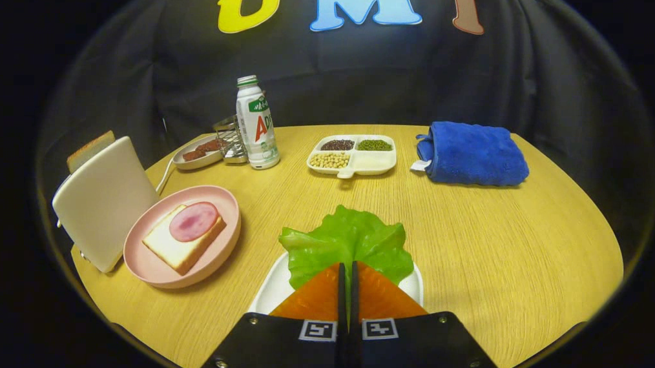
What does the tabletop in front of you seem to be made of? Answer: It seems to be made of light-coloured wood or a wood-look laminate.
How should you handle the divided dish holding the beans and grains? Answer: Keep it level so nothing spills.
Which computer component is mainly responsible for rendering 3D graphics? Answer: The graphics processing unit (GPU).
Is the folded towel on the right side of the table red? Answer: No, it's blue.
Tell me: pixel (317, 221) or pixel (360, 265), which is nearer the camera? Answer: Pixel (360, 265).
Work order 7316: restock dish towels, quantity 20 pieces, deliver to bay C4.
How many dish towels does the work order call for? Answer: The work order calls for 20 pieces.
